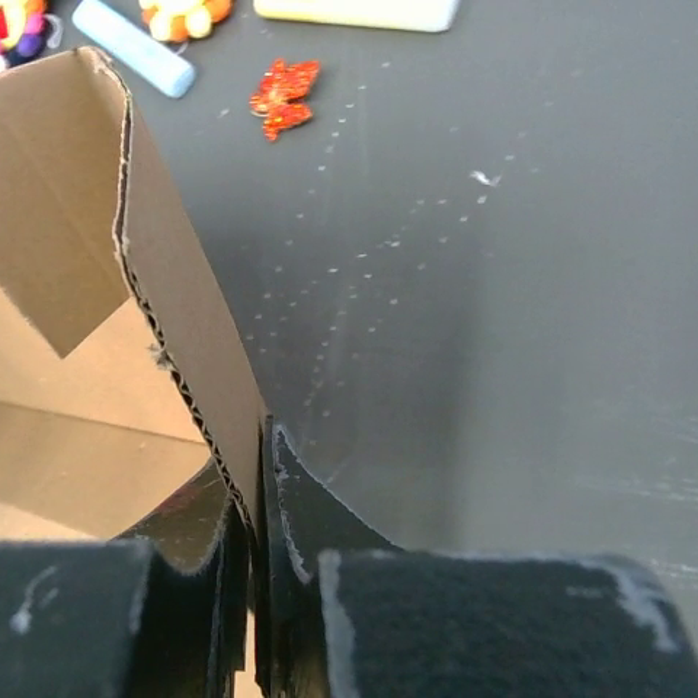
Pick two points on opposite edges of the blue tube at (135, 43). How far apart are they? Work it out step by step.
Physical size ~ 2.3 cm
Endpoints: (123, 61), (144, 32)
Apparent size = sqrt((144 - 123)**2 + (61 - 32)**2) = 36 px
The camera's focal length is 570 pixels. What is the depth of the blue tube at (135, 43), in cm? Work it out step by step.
Depth = focal length * physical size / apparent size = 570 * 2.3 / 36 = 36.4 cm
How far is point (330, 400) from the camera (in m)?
0.275
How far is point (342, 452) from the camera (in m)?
0.268
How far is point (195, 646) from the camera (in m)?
0.048
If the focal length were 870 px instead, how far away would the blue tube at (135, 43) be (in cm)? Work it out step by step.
Depth = focal length * physical size / apparent size = 870 * 2.3 / 36 = 55.6 cm
